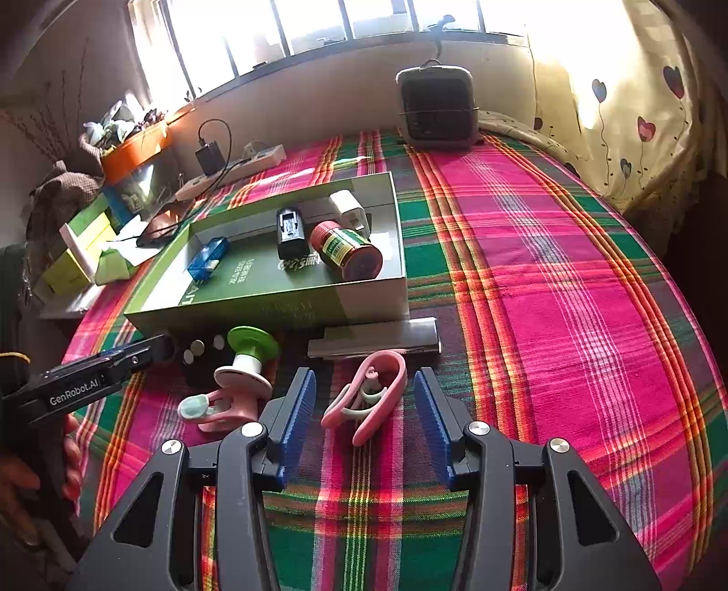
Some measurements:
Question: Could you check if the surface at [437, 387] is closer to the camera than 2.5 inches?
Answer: No.

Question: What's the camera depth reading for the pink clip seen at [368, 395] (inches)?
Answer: Depth: 5.2 inches.

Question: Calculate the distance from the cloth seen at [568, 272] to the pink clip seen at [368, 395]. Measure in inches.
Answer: The distance is about 6.6 inches.

